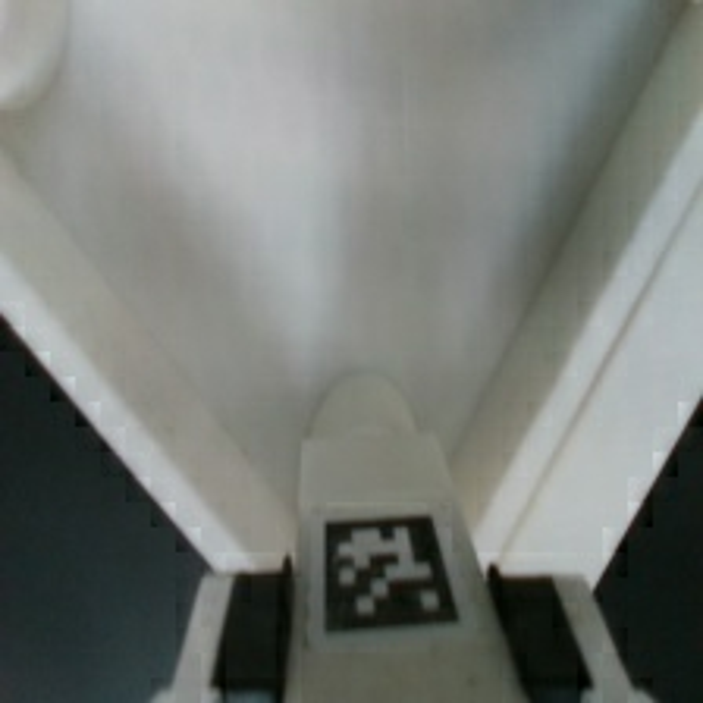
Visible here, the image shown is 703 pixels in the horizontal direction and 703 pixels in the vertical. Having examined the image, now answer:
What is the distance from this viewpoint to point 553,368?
0.118 meters

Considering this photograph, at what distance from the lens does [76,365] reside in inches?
4.35

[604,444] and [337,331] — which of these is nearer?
[604,444]

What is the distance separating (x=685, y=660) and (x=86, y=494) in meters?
0.186

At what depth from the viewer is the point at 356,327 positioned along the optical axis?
5.43 inches

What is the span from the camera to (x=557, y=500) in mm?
119

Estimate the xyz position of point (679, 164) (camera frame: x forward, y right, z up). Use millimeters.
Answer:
(109, 71, 22)

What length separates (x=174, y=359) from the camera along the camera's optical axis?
137mm

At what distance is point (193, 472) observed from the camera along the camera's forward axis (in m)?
0.120

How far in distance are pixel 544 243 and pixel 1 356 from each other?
15.1 centimetres

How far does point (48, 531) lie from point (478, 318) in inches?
5.09

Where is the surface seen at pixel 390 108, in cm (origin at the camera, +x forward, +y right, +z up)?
(13.0, 0.9, 3.5)

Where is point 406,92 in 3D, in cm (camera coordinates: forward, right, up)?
(12.9, 1.3, 3.7)

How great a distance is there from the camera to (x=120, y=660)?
5.98 inches

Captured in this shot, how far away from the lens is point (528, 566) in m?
0.121

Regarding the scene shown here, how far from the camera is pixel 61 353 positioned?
11.0 centimetres

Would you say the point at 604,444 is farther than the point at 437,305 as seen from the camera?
No

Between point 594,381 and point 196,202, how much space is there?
10.2cm

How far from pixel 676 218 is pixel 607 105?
29 millimetres
